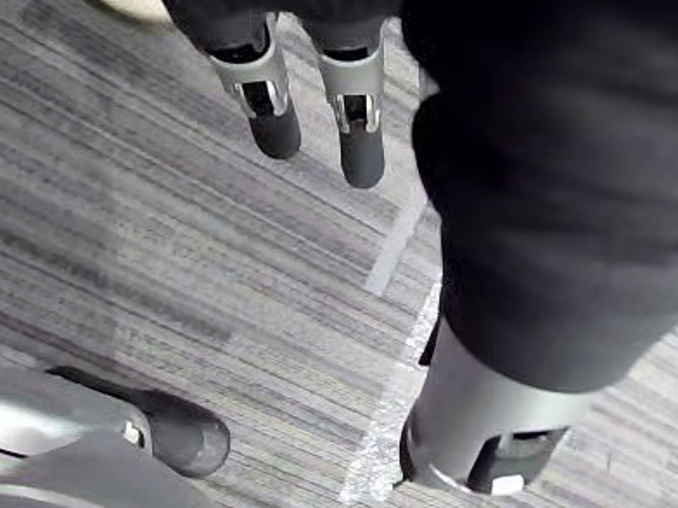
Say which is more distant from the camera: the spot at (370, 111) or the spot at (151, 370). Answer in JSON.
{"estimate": "spot at (151, 370)"}
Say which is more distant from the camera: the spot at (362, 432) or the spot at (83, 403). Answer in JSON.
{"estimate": "spot at (362, 432)"}
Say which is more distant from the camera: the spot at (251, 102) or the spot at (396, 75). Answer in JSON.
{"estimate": "spot at (396, 75)"}
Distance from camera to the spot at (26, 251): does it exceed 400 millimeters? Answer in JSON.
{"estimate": true}
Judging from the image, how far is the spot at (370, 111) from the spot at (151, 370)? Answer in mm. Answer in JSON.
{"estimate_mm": 449}
